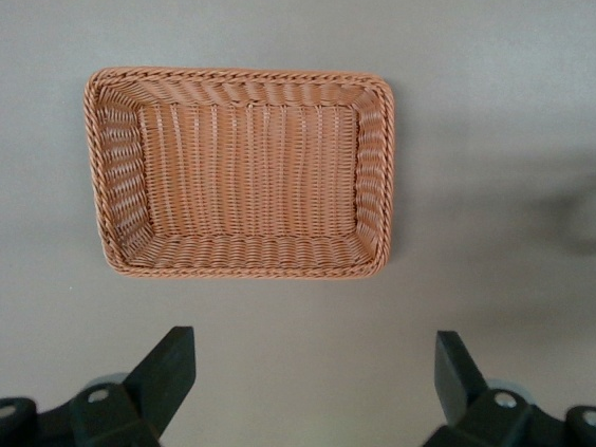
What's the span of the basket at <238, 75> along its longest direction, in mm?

approx. 347 millimeters

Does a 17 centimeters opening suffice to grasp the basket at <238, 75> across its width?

no

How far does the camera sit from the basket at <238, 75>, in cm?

approx. 45.4 centimeters

